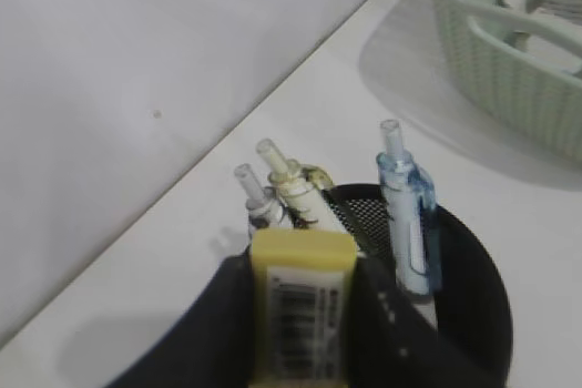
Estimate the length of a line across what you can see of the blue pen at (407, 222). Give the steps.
Physical size ≈ 1.4 cm
Edge pixels: (389, 226), (436, 217)
Size in pixels = √((436 − 389)² + (226 − 217)²) = 48 px
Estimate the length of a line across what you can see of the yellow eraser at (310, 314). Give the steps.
Physical size ≈ 1.7 cm
Edge pixels: (256, 311), (345, 316)
Size in pixels = √((345 − 256)² + (316 − 311)²) = 89 px
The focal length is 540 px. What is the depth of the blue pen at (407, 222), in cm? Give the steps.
Depth = focal length × physical size ÷ size in pixels = 540 × 1.4 ÷ 48 = 15.8 cm
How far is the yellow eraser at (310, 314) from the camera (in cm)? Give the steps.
Depth = focal length × physical size ÷ size in pixels = 540 × 1.7 ÷ 89 = 10.3 cm
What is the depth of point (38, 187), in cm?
25.2
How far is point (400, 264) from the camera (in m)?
0.17
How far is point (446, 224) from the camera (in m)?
0.16
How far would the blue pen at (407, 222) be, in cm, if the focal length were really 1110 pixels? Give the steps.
Depth = focal length × physical size ÷ size in pixels = 1110 × 1.4 ÷ 48 = 32.4 cm
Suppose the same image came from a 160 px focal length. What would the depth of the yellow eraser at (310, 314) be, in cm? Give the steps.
Depth = focal length × physical size ÷ size in pixels = 160 × 1.7 ÷ 89 = 3.1 cm
